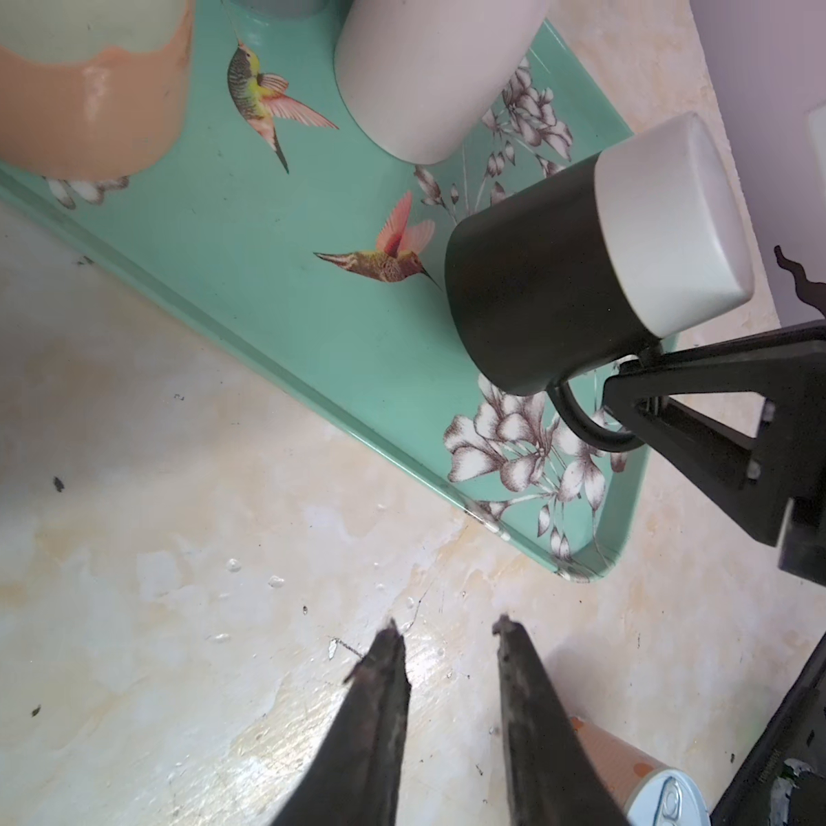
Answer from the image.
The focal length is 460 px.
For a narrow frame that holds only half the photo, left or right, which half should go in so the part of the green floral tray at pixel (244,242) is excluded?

right

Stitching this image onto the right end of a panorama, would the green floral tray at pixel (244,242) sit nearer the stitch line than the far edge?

yes

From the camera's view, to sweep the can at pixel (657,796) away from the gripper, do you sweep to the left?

no

